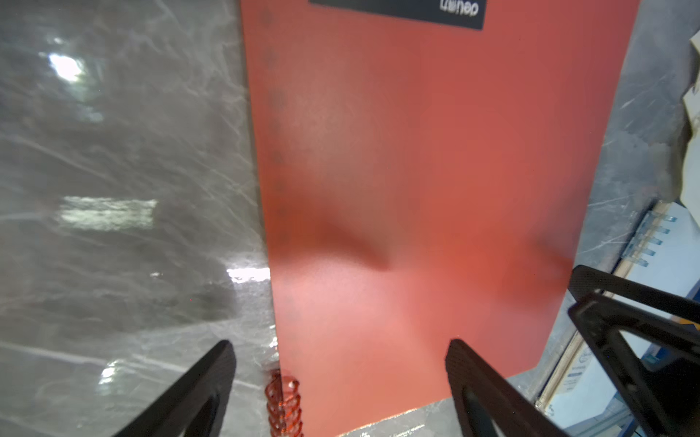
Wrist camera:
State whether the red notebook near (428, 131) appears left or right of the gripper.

To grasp the red notebook near (428, 131), the jaws have to slide right.

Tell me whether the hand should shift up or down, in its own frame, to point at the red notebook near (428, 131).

To aim directly at the red notebook near (428, 131), the end effector must shift, in its own frame, up.

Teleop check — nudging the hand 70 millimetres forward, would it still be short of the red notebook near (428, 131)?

no

